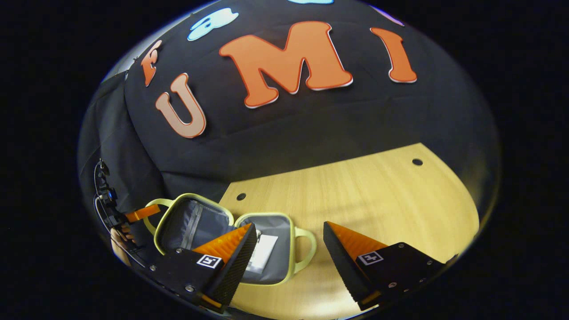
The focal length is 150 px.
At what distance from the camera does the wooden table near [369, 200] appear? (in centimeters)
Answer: Roughly 42.1cm
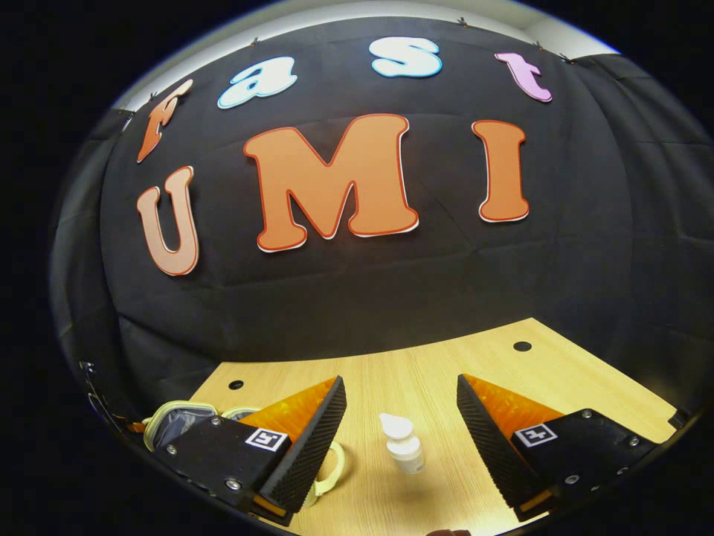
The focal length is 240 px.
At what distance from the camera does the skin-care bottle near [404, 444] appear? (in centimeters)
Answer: Roughly 21.4cm
